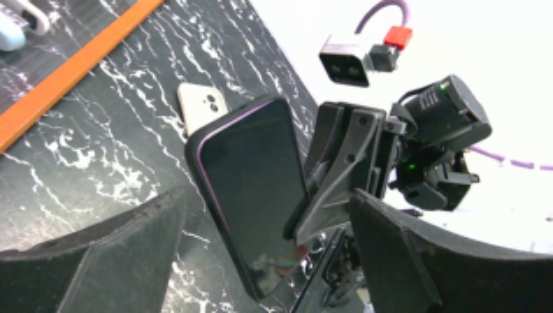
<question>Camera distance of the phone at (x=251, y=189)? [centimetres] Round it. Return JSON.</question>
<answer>{"answer_cm": 17}</answer>
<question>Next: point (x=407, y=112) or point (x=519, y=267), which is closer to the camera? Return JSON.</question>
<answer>{"answer": "point (x=519, y=267)"}</answer>
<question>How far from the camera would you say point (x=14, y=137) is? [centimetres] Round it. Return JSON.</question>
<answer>{"answer_cm": 24}</answer>
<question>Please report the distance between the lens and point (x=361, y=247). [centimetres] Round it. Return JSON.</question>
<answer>{"answer_cm": 13}</answer>
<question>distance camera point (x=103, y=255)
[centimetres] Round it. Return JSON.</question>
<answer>{"answer_cm": 7}</answer>
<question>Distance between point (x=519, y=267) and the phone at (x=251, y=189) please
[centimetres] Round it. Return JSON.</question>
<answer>{"answer_cm": 14}</answer>
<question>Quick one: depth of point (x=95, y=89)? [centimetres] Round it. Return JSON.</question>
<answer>{"answer_cm": 33}</answer>
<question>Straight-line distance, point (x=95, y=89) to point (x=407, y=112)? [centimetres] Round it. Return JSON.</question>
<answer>{"answer_cm": 35}</answer>
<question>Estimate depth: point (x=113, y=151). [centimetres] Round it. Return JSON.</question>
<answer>{"answer_cm": 32}</answer>
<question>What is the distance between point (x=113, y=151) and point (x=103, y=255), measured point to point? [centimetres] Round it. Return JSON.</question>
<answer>{"answer_cm": 28}</answer>
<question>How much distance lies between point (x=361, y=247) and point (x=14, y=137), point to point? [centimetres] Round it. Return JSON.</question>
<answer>{"answer_cm": 30}</answer>
